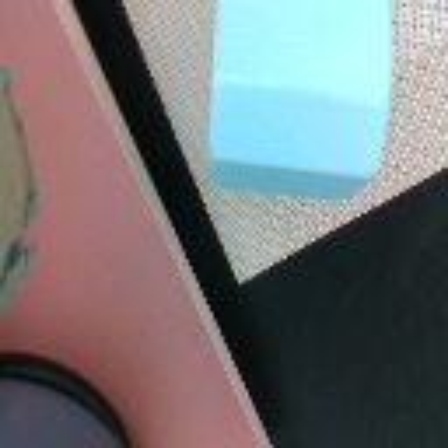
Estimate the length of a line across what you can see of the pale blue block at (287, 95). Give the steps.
Physical span ≈ 4.5 cm
Edges: (215, 92), (390, 101)
Apparent span = √((390 - 215)² + (101 - 92)²) = 175 px
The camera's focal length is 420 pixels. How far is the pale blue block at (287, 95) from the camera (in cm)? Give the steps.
Depth = focal length · physical span / apparent span = 420 · 4.5 / 175 = 10.8 cm
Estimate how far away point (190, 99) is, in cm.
17.4
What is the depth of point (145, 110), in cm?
17.7
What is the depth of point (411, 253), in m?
0.205
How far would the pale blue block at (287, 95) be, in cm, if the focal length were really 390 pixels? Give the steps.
Depth = focal length · physical span / apparent span = 390 · 4.5 / 175 = 10.0 cm
